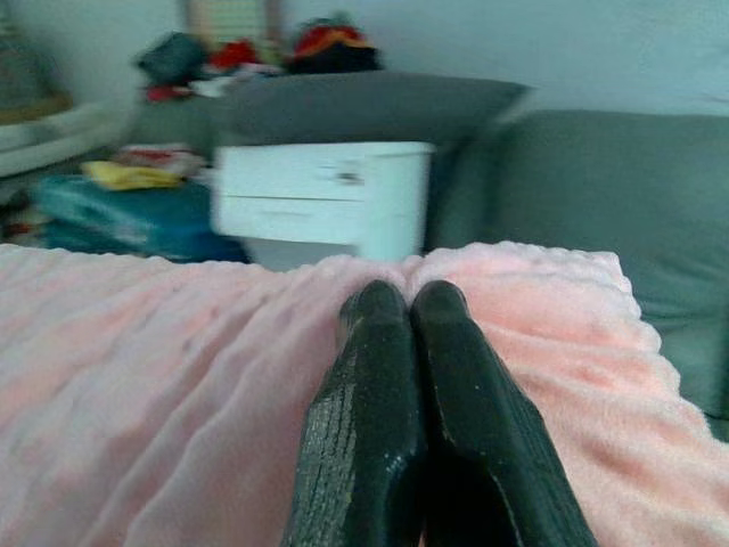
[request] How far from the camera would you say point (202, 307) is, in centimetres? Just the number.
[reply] 17.6
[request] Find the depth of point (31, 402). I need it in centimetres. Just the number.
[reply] 14.6
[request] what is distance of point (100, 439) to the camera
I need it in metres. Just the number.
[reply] 0.117
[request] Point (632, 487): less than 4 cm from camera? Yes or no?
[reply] no
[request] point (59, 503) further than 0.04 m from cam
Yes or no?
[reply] yes
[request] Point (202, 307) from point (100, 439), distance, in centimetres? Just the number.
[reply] 6.6
